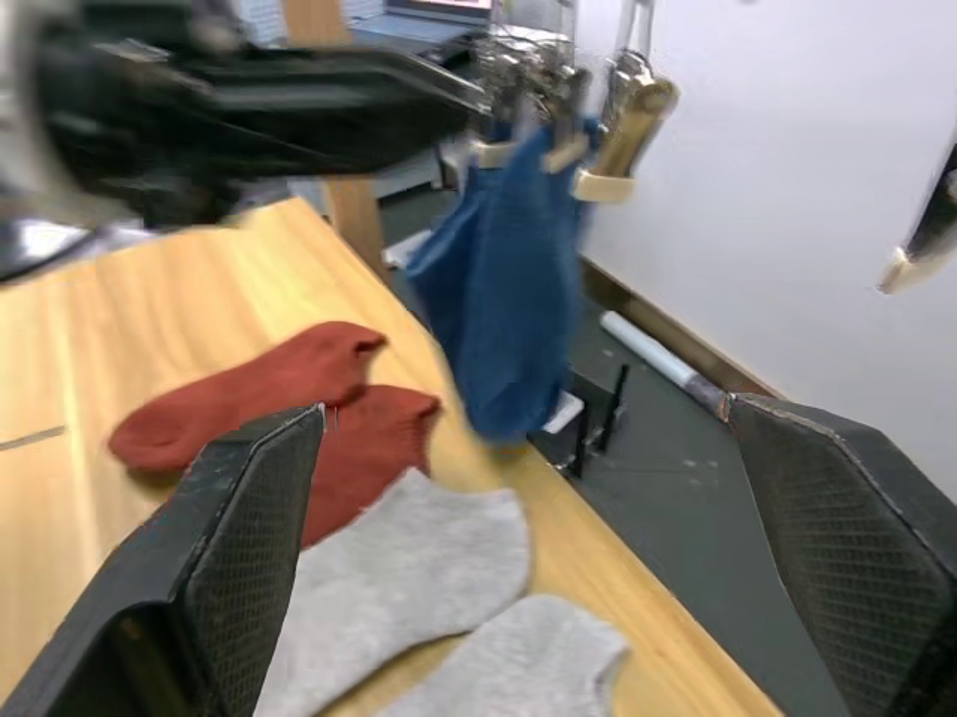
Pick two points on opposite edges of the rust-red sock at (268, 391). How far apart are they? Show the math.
True size ≈ 18.4 cm
Edges: (121, 459), (383, 339)
Size in the image = √((383 - 121)² + (459 - 339)²) = 288 px
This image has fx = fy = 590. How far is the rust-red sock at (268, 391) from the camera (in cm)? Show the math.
Depth = focal length × true size / size in the image = 590 × 18.4 / 288 = 37.7 cm
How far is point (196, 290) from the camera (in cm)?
50.4
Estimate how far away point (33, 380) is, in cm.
42.4
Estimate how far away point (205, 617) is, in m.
0.061
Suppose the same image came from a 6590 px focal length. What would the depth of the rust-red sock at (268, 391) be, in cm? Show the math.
Depth = focal length × true size / size in the image = 6590 × 18.4 / 288 = 421.0 cm
